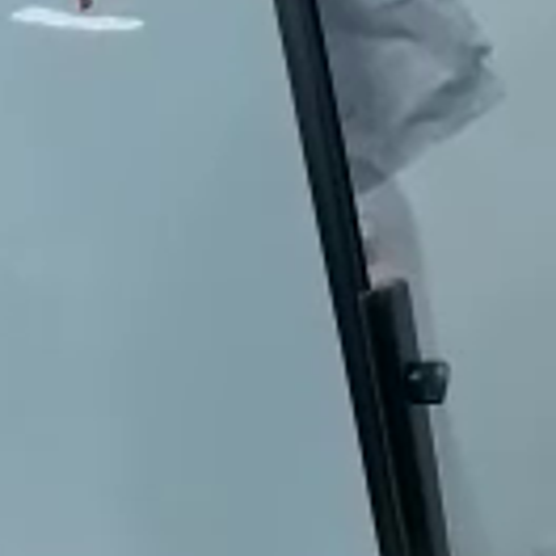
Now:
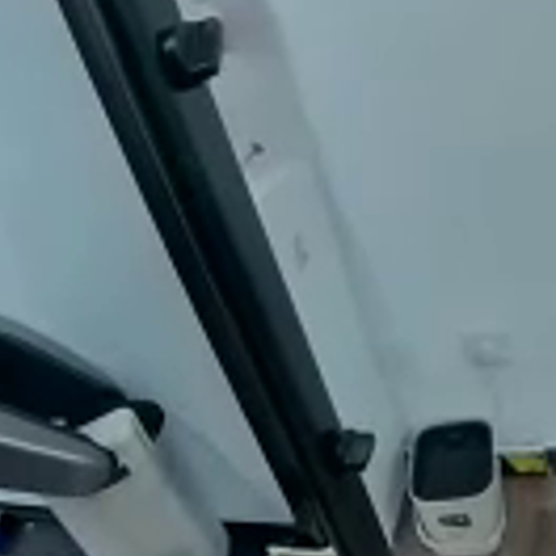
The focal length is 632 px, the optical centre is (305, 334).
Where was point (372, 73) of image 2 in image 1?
[497, 302]
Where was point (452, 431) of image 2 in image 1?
out of view
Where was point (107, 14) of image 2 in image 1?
[377, 349]
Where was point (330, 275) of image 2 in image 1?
hidden
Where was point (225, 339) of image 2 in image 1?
out of view
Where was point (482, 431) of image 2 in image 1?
out of view
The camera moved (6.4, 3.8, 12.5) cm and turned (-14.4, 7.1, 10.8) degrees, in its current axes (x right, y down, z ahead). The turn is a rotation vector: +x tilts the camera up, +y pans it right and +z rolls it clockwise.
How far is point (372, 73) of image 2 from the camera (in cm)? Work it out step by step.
Same point in image 1: (497, 302)
Lens distortion: too large to triangulate
Estimated depth ≈ 105.8 cm
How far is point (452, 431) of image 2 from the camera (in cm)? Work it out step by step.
Same point in image 1: out of view, so can't triangulate
Estimated depth ≈ 140.3 cm
